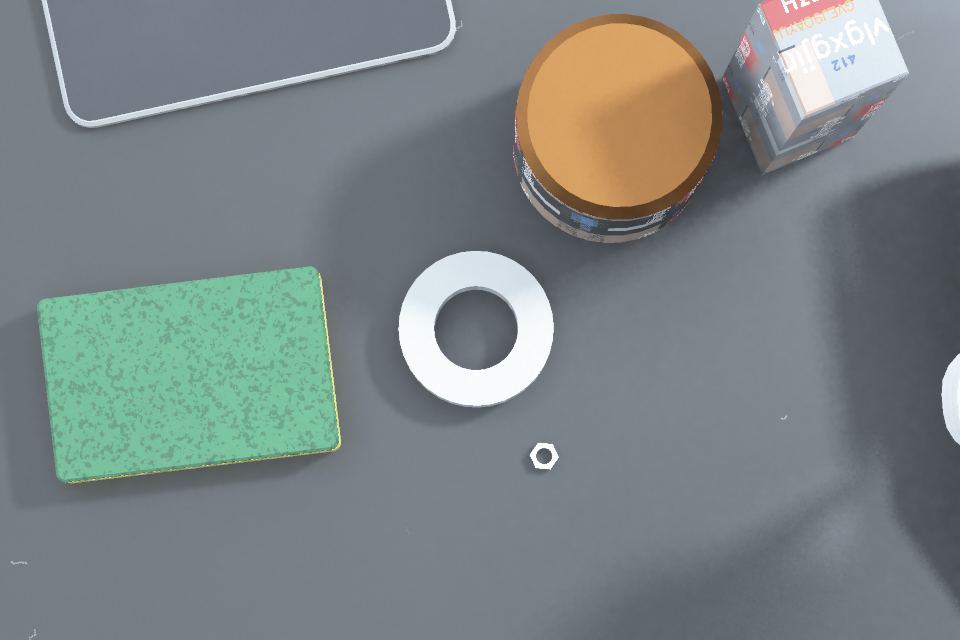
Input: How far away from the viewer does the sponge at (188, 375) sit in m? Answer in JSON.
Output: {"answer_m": 1.42}
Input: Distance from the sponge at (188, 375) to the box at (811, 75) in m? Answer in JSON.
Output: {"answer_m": 0.29}
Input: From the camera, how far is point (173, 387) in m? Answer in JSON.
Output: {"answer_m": 1.42}
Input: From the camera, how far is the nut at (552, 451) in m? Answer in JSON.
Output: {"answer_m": 1.44}
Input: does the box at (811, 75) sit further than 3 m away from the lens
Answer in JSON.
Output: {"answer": false}
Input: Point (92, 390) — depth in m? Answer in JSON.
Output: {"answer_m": 1.42}
